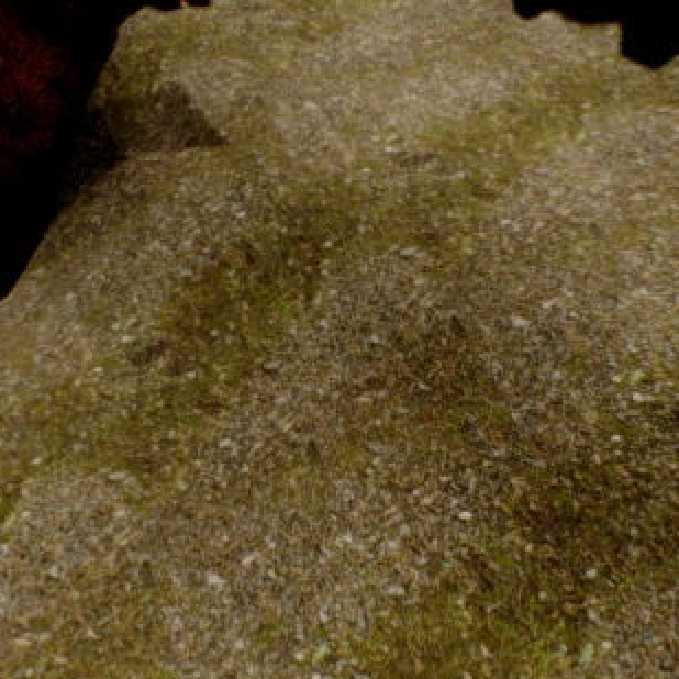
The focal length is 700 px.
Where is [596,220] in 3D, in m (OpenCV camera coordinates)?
(2.24, -1.04, 5.90)

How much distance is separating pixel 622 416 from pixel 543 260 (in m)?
1.44

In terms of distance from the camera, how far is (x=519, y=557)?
5.05m

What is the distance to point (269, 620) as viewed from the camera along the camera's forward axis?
5.22 metres

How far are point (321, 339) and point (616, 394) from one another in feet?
7.87

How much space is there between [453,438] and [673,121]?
382 cm

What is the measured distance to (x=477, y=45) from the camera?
7.57 metres

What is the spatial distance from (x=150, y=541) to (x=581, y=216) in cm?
441

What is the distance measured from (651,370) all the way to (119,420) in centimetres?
433

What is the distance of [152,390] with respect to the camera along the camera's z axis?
621cm

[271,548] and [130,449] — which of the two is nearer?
[271,548]

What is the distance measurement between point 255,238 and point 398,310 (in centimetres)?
155

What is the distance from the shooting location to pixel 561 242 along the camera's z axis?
5823 mm

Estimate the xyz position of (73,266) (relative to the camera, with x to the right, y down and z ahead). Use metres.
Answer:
(-2.68, -0.77, 7.33)

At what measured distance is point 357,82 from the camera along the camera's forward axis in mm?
7348

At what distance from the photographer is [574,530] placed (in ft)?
16.5

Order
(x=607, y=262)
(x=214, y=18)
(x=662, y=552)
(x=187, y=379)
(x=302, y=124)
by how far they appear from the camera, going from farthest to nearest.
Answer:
(x=214, y=18) > (x=302, y=124) > (x=187, y=379) > (x=607, y=262) > (x=662, y=552)

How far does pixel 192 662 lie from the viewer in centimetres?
518

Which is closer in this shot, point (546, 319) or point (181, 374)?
point (546, 319)

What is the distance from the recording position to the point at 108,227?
7318mm

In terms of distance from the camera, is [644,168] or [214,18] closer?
[644,168]

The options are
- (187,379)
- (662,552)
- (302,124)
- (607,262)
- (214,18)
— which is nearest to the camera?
(662,552)

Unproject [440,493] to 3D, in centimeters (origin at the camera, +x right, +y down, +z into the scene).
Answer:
(77, 113, 533)
